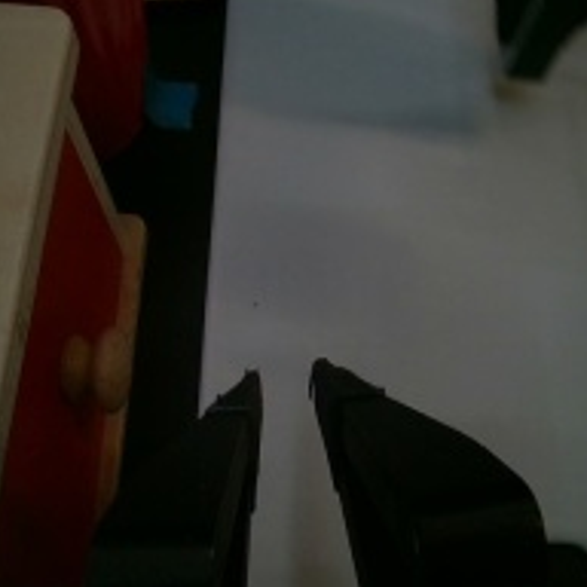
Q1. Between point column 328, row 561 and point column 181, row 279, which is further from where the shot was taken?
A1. Point column 181, row 279.

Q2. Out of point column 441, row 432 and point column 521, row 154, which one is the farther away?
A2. Point column 521, row 154.

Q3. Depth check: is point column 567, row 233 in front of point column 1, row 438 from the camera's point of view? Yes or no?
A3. No.

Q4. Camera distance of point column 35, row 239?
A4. Approximately 12.3 cm.

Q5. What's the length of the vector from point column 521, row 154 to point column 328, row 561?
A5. Approximately 18.8 cm.

